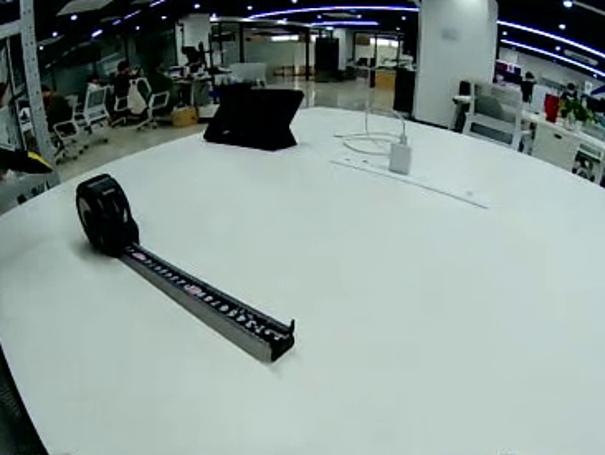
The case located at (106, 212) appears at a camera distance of 35cm.
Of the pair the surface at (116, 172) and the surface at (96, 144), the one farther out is the surface at (96, 144).
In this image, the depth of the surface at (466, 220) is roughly 46cm.
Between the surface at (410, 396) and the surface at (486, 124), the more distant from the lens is the surface at (486, 124).
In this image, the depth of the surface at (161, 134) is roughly 418cm.
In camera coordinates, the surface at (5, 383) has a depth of 21cm.
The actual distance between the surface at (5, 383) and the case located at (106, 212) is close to 21cm.
